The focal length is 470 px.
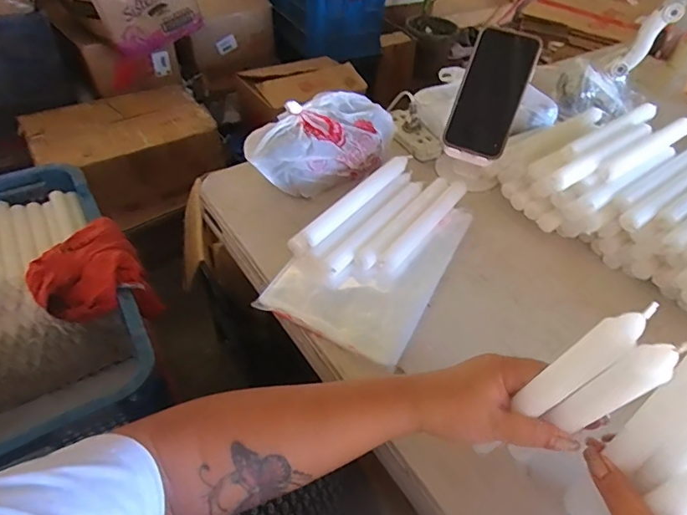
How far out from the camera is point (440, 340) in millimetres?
481

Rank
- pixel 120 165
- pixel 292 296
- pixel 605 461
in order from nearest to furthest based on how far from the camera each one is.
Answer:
pixel 605 461 → pixel 292 296 → pixel 120 165

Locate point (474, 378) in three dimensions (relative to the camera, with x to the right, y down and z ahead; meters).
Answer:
(0.098, 0.090, 0.344)

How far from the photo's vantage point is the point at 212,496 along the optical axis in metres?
0.336

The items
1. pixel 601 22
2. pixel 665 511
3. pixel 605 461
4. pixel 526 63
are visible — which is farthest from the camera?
pixel 601 22

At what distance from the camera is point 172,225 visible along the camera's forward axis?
4.203 feet

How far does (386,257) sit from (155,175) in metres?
0.982

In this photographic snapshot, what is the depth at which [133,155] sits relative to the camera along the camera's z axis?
122.7 centimetres

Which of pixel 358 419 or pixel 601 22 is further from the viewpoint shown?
pixel 601 22

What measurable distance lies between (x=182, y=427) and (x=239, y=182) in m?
0.352

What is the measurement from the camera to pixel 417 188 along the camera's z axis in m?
0.610

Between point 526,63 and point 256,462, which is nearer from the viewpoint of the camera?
point 256,462

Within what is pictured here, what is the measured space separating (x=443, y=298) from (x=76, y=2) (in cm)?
130.1

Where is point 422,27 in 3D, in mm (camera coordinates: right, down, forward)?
(411, -1195, 2409)

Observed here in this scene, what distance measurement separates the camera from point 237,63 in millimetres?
1900

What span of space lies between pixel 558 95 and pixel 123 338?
0.919 m

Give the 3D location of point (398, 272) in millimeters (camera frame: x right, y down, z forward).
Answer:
(63, 16, 525)

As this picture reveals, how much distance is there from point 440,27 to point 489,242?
2286mm

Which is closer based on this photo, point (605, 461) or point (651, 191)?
point (605, 461)

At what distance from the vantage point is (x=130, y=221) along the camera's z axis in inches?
49.83

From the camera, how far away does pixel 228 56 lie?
6.117ft

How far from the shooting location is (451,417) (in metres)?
0.342

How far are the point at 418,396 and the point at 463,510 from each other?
0.114 metres
